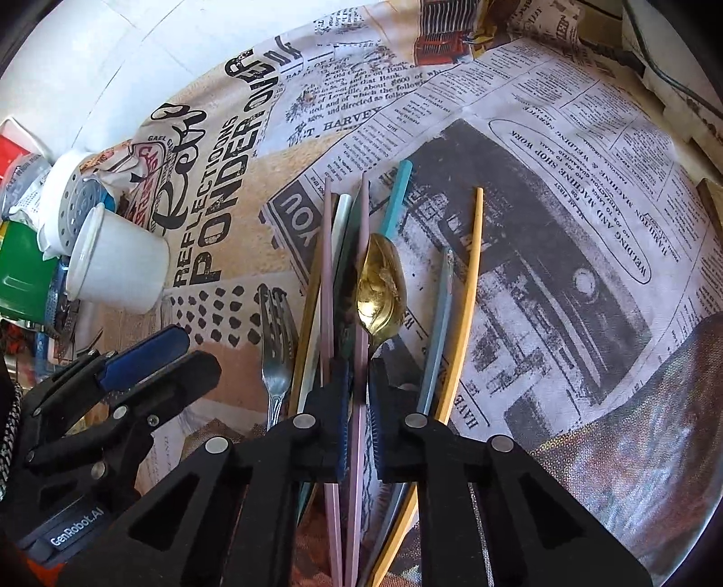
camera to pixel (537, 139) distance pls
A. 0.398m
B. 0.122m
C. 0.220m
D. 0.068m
B

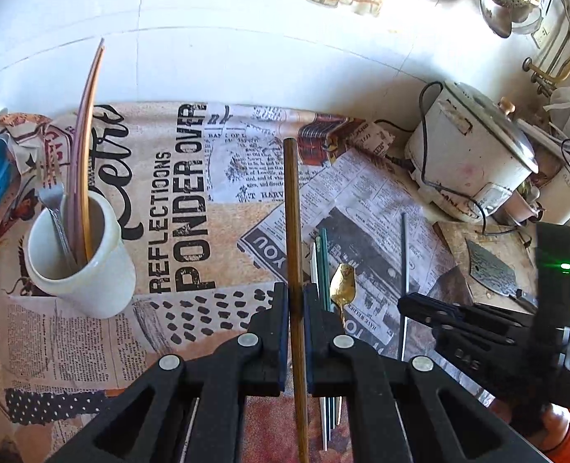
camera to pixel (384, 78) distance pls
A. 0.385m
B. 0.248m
A

